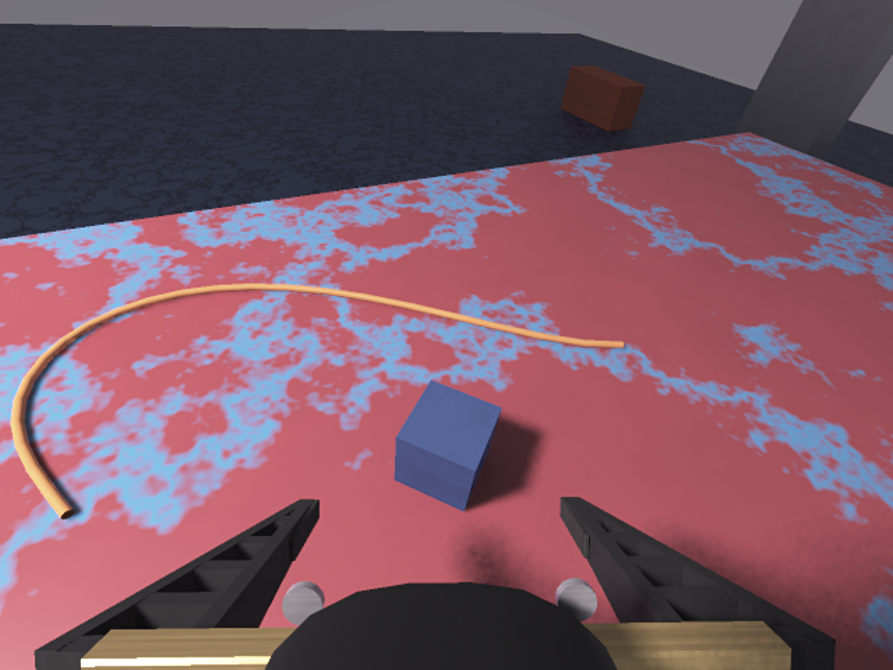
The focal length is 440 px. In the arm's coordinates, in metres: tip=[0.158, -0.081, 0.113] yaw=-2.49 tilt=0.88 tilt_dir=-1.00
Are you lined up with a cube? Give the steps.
Cube: at (445, 444)
Spot straight below the gripper: (423, 591)
Offset right in the image ≈ 0.005 m
Offset up in the image ≈ 0.041 m
Image right, in the arm's axes = (cos(yaw), sin(yaw)) = (cos(-2.49), sin(-2.49)) = (-0.795, -0.606)
Image up, in the arm's axes = (-sin(yaw), cos(yaw)) = (0.606, -0.795)
Move = offset right · image right + offset up · image up = 0.005 · (-0.795, -0.606) + 0.041 · (0.606, -0.795) = (0.021, -0.036) m
Goal = tip + move = (0.158, -0.081) + (0.021, -0.036) = (0.179, -0.117) m
Distance to move = √(0.021² + (-0.036)²) = 0.042 m
Lined up (within 0.02 m)? 0.042 ≥ 0.02, so no
